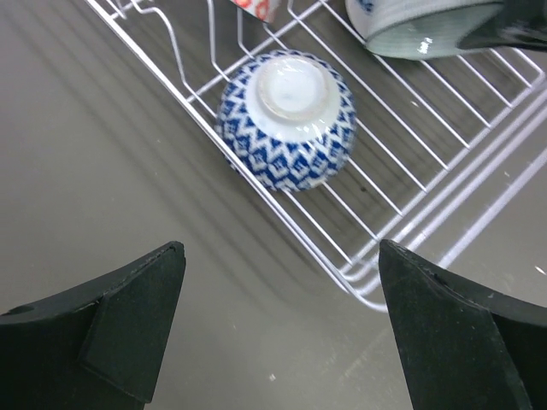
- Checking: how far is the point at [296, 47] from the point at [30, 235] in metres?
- 0.293 m
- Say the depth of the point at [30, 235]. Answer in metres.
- 0.280 m
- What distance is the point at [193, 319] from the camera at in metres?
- 0.273 m
